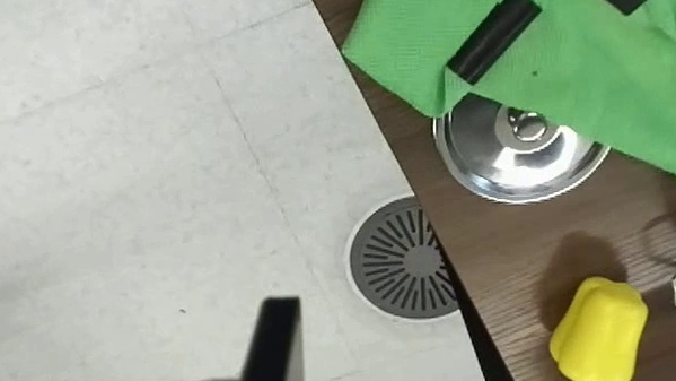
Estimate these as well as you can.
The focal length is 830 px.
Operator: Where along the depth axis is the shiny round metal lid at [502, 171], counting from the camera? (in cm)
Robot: Roughly 45.4 cm.
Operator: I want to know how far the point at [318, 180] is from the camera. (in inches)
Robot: The camera is 47.6 in from the point at [318, 180].
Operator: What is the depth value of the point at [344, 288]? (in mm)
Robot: Around 1297 mm.
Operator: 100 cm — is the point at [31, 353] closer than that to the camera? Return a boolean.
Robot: false
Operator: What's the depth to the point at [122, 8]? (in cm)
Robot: Estimated at 111.4 cm.
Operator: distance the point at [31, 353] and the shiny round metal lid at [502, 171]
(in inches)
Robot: Looks like 44.5 in.
